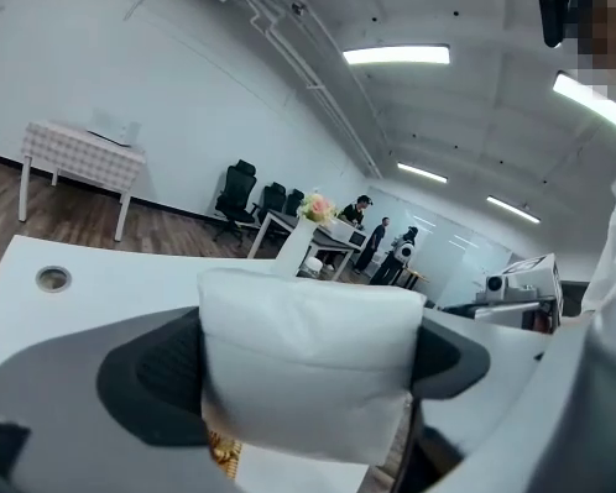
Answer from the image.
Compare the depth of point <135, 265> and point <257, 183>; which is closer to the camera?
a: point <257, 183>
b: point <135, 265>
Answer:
b
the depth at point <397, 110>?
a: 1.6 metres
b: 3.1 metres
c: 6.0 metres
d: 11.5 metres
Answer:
b
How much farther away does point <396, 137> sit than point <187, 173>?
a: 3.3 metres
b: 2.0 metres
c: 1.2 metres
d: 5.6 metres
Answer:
b
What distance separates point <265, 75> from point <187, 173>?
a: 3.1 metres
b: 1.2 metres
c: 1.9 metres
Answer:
c
